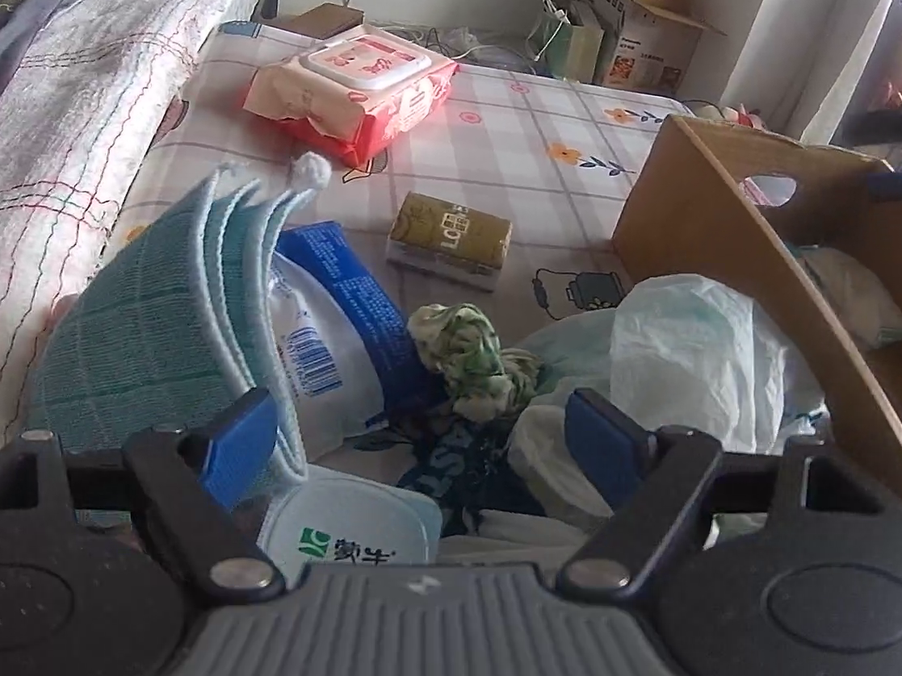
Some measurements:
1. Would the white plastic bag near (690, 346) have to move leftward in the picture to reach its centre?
yes
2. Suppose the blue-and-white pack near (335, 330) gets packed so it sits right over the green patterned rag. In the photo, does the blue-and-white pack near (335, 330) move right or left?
right
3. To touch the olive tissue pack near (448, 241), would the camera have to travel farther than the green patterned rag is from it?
yes
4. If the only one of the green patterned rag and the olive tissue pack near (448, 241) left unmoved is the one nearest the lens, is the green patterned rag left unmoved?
yes
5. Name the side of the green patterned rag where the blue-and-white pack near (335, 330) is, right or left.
left
